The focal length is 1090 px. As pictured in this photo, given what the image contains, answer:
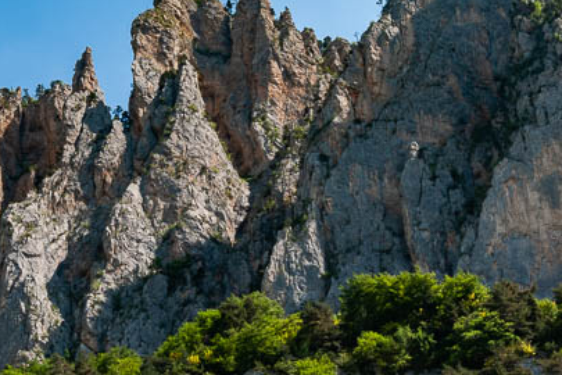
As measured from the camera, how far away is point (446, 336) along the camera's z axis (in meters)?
63.3

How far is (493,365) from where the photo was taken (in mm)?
54593

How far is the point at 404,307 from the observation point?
224 feet

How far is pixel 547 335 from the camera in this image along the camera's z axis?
63165 millimetres

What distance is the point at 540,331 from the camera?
63.2m

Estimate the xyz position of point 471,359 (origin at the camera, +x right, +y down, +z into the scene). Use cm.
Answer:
(1013, 916, 6011)

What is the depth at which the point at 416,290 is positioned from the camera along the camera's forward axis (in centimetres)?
6881

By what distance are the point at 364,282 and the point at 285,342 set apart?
783 cm

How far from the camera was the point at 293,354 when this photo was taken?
65915mm

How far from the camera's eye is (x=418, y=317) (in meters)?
67.2

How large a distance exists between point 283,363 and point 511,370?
1353 centimetres

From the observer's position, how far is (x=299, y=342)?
67.1 metres

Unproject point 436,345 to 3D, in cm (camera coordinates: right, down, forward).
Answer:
(866, 881, 6270)

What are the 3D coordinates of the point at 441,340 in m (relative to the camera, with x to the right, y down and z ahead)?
(9.01, 8.62, 63.03)
